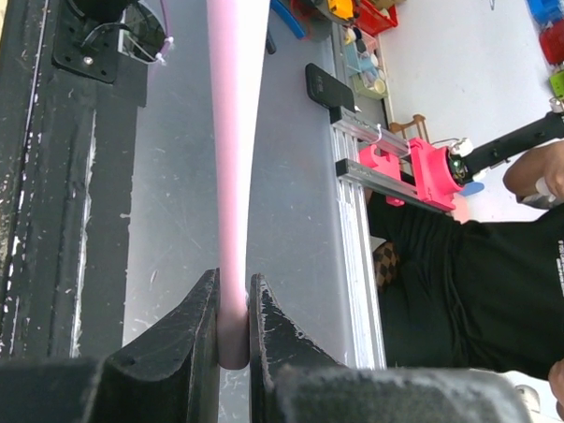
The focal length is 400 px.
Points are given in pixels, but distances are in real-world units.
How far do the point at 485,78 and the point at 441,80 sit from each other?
0.844 ft

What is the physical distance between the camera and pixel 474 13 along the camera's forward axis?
246.5 cm

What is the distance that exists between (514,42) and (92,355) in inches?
104.14

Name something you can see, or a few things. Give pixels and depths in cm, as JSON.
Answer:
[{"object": "pink toothbrush", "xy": [236, 127], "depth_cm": 7.6}, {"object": "pink control rig", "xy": [418, 169], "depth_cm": 95.1}, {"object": "operator", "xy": [502, 268], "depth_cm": 91.8}]

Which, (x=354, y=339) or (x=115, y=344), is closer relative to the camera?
(x=115, y=344)

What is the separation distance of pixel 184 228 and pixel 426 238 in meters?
0.766

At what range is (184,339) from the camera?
0.082 meters

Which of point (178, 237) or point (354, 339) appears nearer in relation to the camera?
point (178, 237)

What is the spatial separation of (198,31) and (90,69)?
0.207 metres

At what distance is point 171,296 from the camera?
456mm

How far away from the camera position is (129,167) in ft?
1.511

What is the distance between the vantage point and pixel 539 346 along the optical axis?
0.853 meters

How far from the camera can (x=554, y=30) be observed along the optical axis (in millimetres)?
2208

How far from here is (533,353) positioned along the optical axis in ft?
2.823

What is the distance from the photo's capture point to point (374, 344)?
70.6cm

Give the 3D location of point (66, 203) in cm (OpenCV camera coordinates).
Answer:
(-22.2, -0.8, 40.1)

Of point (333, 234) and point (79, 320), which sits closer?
point (79, 320)

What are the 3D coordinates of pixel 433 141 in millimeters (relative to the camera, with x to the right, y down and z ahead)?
(920, -424, 2516)
